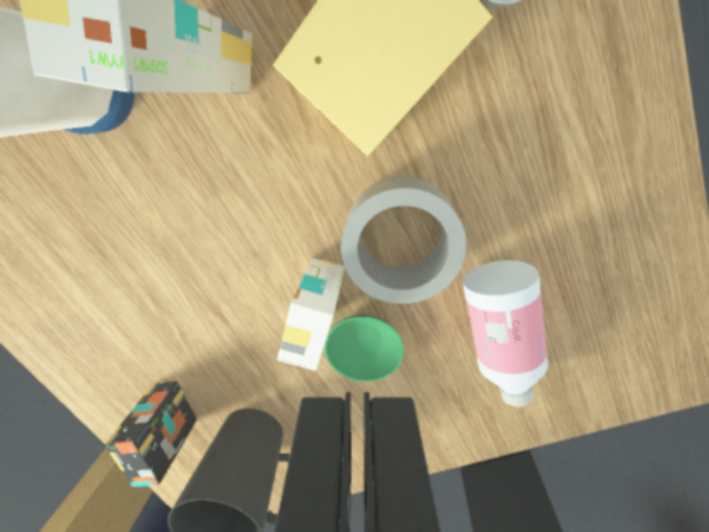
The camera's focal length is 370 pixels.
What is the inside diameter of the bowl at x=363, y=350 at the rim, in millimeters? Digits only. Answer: 78
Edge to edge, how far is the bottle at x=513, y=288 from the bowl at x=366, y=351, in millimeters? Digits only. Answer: 69
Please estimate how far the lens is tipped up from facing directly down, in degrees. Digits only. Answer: 25
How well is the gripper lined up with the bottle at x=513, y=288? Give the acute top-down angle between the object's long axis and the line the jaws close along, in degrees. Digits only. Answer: 74
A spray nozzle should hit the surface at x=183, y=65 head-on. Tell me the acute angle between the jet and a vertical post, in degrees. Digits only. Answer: 90
